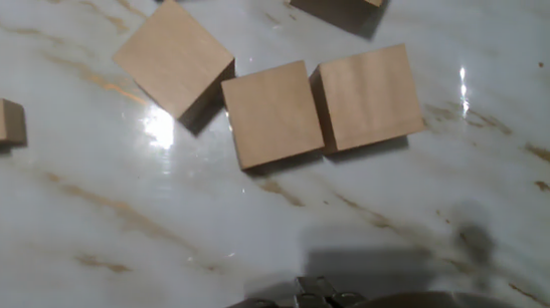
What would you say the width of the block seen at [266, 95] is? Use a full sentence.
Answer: The estimated width of the block seen at [266, 95] is 6 cm.
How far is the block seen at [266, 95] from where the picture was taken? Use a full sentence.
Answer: The distance from the camera to the block seen at [266, 95] is 30 cm.
